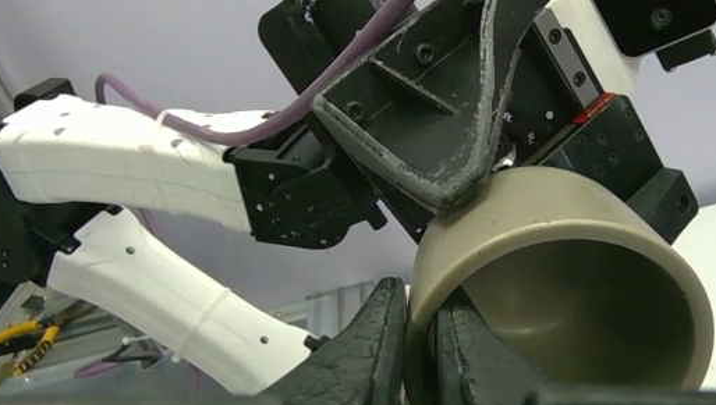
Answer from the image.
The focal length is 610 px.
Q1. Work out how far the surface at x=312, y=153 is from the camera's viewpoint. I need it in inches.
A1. It's about 12.8 inches away.

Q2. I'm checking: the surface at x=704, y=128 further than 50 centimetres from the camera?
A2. yes

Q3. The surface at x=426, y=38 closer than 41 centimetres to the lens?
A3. yes

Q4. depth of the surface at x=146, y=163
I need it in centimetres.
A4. Around 37.3 centimetres.

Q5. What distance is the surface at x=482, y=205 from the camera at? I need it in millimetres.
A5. It's roughly 134 millimetres from the lens.

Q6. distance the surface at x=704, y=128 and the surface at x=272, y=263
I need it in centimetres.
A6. My estimate is 57.2 centimetres.

